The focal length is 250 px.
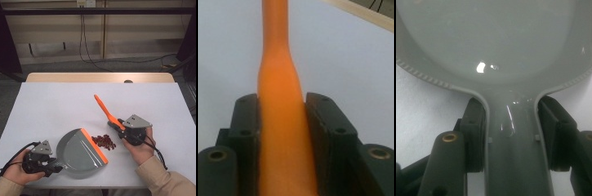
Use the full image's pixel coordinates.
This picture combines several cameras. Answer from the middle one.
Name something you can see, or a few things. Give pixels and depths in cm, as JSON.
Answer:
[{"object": "handle", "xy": [280, 135], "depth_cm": 8.7}]

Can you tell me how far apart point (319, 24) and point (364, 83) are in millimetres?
111

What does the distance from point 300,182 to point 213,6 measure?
0.937ft

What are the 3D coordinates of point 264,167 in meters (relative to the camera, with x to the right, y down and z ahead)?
(-0.010, 0.022, 0.080)

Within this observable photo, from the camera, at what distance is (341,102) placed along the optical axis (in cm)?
22.9

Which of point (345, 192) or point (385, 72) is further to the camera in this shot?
point (385, 72)

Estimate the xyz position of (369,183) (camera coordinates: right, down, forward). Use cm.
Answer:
(1.7, 2.1, 6.4)

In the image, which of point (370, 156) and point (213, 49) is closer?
point (370, 156)

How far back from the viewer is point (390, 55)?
310 mm

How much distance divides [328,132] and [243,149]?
26 mm

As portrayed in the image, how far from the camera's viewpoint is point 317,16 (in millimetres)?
341

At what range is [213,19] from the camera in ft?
0.921

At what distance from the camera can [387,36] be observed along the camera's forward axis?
343 millimetres

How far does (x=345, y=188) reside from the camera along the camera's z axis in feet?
0.261

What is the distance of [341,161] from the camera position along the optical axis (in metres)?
0.078

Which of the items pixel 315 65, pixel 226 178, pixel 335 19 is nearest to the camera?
pixel 226 178

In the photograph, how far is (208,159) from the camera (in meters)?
0.067
